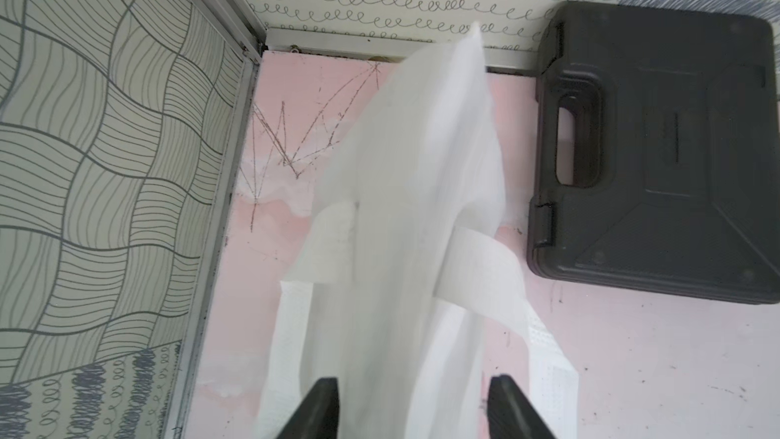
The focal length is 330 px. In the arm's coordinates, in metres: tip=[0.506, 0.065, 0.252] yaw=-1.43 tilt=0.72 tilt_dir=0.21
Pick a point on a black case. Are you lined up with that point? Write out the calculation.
Black case: pixel (665, 219)
Where the gripper would land if lowered straight down: (427, 325)
Error right in the picture ≈ 0.188 m
Error up in the picture ≈ 0.080 m
Picture right, in the arm's axes = (cos(yaw), sin(yaw)) = (cos(-1.43), sin(-1.43)) = (0.140, -0.990)
Picture up, in the arm's axes = (-sin(yaw), cos(yaw)) = (0.990, 0.140)
Move = error right × picture right + error up × picture up = 0.188 × (0.140, -0.990) + 0.080 × (0.990, 0.140) = (0.106, -0.175) m
Goal = tip + move = (0.506, 0.065) + (0.106, -0.175) = (0.612, -0.110) m
Distance to move = √(0.106² + (-0.175)²) = 0.205 m
Lined up (within 0.02 m)? 0.205 ≥ 0.02, so no
